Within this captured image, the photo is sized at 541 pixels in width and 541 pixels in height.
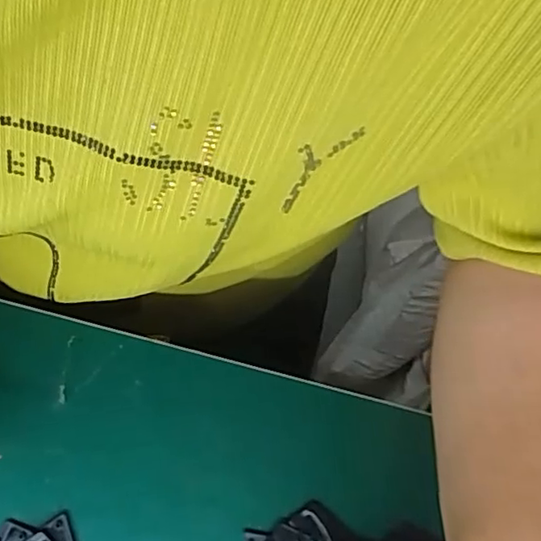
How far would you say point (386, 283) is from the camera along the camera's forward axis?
3.219 ft

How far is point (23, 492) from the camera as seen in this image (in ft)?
0.941

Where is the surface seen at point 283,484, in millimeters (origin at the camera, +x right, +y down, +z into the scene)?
(5, 114, 315)

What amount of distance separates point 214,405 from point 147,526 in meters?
0.073

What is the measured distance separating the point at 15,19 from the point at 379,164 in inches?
4.95

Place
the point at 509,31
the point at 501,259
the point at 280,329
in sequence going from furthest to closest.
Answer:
the point at 280,329
the point at 501,259
the point at 509,31

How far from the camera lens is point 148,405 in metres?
0.314

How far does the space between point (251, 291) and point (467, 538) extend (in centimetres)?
27.0

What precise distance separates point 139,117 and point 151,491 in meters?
0.204

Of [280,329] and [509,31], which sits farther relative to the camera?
[280,329]

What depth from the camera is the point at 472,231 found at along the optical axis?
27.3cm

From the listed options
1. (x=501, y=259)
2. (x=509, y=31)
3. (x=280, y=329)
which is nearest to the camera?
(x=509, y=31)

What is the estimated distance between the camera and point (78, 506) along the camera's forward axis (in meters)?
0.292

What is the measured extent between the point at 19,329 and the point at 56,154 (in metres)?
0.140

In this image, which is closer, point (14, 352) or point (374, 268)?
point (14, 352)

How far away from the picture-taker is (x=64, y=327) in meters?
0.312

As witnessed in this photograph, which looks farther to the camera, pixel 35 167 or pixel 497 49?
pixel 35 167

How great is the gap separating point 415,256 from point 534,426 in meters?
0.718

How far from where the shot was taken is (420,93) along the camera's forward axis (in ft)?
0.630

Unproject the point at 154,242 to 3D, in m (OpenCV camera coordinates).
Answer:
(-0.048, -0.011, 0.234)

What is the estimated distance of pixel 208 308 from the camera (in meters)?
0.472

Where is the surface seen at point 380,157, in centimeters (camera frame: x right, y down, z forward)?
(3.5, -3.7, 20.9)

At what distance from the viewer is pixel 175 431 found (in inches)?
12.41
